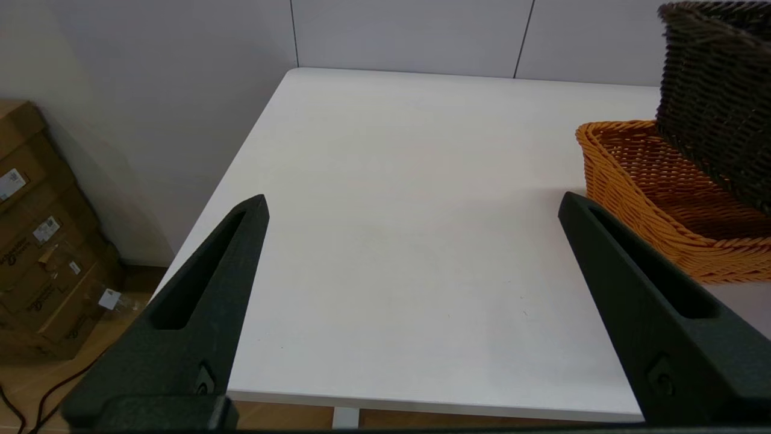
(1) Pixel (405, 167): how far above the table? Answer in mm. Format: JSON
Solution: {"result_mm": 0}
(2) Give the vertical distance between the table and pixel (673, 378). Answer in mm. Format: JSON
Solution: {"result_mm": 209}
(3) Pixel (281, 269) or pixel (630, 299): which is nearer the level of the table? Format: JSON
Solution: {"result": "pixel (281, 269)"}
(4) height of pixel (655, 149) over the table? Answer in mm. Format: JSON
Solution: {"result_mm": 66}
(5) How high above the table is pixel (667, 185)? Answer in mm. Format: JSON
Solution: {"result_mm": 25}
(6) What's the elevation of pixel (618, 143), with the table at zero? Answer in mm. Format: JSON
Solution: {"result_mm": 72}
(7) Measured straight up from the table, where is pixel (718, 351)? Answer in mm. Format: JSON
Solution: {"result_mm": 220}
